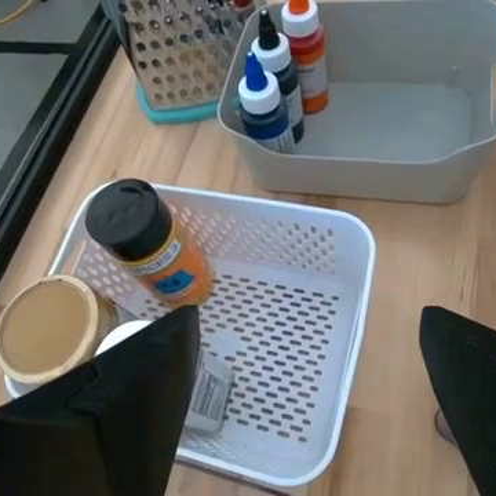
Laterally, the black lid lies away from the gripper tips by 8.3 cm to the left.
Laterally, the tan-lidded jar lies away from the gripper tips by 12.7 cm to the left.
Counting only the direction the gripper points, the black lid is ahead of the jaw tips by 14.7 cm.
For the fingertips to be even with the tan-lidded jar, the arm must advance 10.4 cm.
